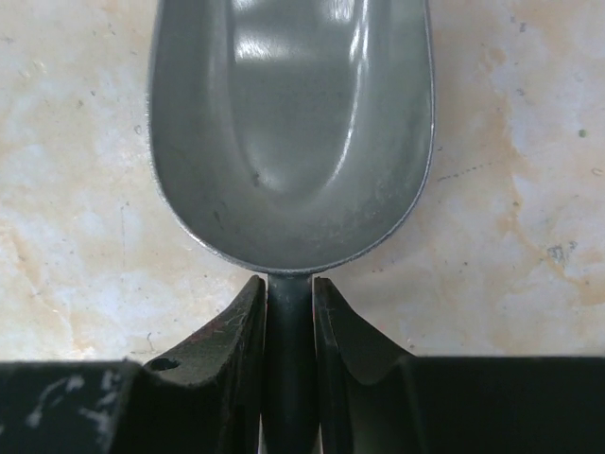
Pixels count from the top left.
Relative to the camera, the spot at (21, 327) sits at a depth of 174 mm.
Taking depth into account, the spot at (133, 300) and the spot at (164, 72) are 92 mm apart.
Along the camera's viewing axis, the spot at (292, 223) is 147 mm out.
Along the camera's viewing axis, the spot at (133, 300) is 171 mm out.
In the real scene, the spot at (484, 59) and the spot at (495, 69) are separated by 6 mm, point to point.
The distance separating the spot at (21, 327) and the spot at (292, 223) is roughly 128 mm.
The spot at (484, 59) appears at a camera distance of 149 mm.
